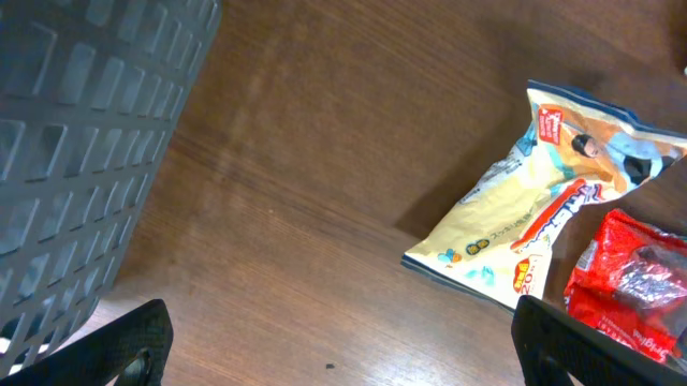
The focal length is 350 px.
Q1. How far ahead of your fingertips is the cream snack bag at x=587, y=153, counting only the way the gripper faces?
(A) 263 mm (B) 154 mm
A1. B

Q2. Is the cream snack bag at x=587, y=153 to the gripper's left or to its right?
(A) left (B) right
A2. B

